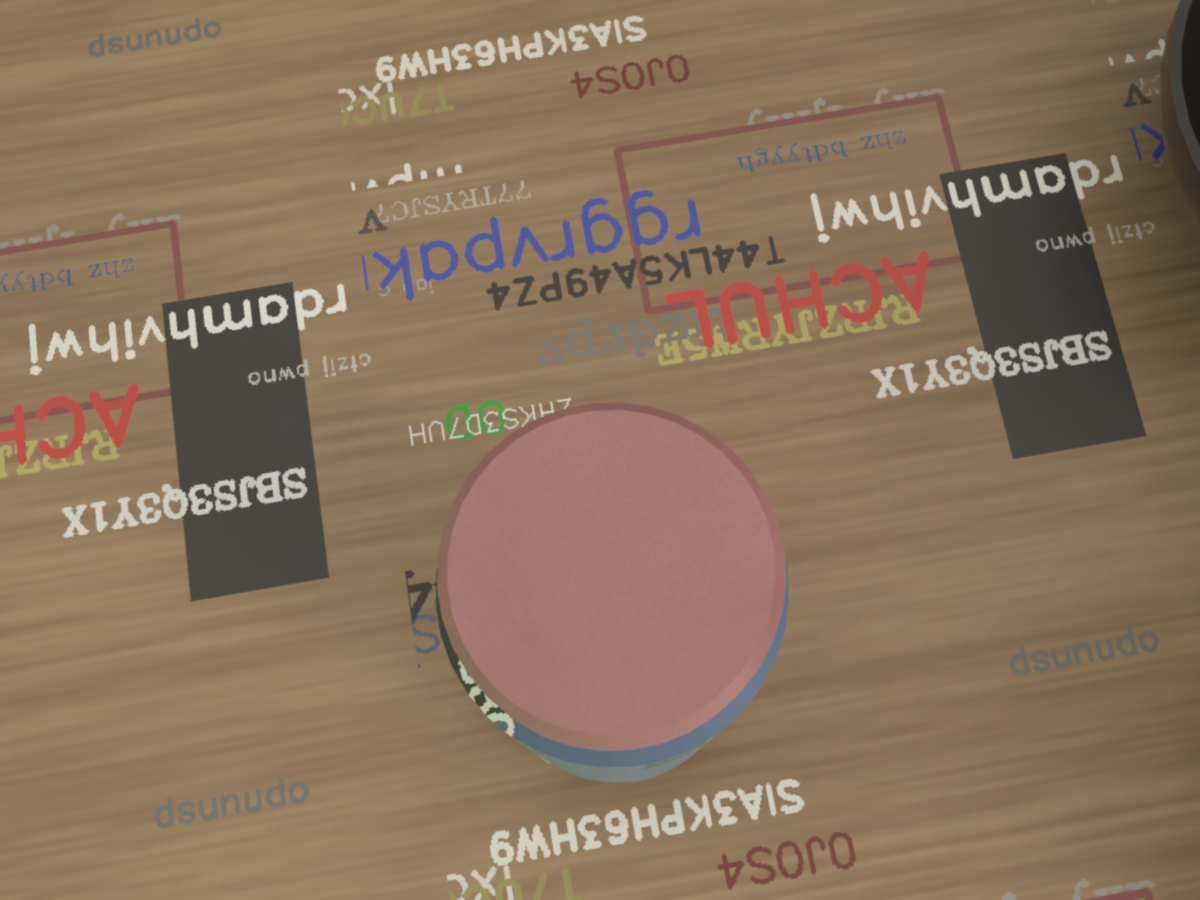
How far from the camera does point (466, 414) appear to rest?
40.1 centimetres

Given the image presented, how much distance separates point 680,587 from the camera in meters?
0.234

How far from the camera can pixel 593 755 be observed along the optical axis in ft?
0.803

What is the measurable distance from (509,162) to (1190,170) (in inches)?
7.60

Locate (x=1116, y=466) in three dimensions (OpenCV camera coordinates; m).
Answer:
(0.148, 0.005, 0.394)

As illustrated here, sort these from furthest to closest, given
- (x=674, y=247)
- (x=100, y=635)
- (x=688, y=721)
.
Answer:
(x=674, y=247) → (x=100, y=635) → (x=688, y=721)

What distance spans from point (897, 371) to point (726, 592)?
0.187m

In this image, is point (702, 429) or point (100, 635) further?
point (100, 635)

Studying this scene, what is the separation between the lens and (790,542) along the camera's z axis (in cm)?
39.0

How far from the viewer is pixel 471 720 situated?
379mm

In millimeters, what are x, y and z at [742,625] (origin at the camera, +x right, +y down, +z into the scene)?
(24, 30, 232)

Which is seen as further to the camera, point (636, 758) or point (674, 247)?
point (674, 247)

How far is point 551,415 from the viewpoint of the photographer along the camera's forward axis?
0.244m

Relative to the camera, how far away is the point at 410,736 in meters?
0.378

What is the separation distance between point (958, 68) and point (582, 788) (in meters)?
0.246

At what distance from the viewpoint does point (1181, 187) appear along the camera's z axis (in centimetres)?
37.8

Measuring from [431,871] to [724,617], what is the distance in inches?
6.82

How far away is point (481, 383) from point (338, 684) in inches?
3.74

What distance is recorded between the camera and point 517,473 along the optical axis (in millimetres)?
239

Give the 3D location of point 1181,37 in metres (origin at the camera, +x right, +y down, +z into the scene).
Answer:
(0.156, -0.111, 0.370)

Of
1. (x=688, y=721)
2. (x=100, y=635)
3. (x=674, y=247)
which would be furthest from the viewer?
(x=674, y=247)
